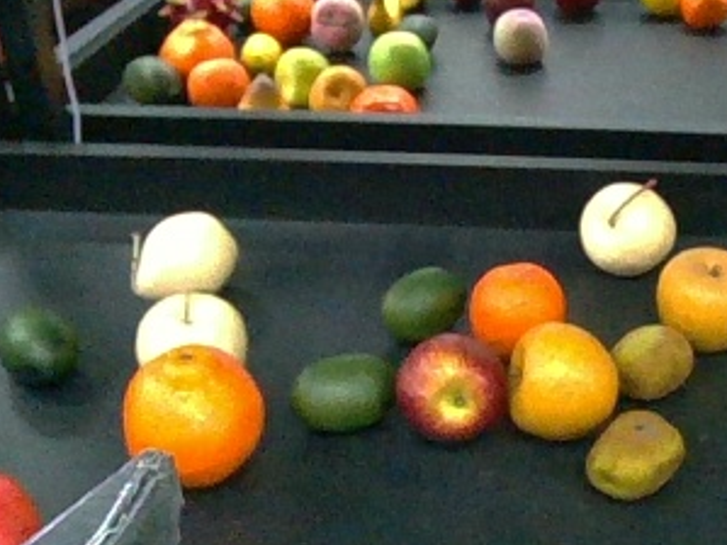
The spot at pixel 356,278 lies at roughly 92.3 centimeters from the camera.
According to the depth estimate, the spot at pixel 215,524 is 67.3 centimeters from the camera.
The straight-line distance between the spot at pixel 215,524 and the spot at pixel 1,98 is 62.4 centimeters.
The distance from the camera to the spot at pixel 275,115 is 109.9 centimeters.
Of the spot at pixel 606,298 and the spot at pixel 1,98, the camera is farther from the spot at pixel 1,98.
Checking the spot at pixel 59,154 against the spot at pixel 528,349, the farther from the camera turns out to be the spot at pixel 59,154.
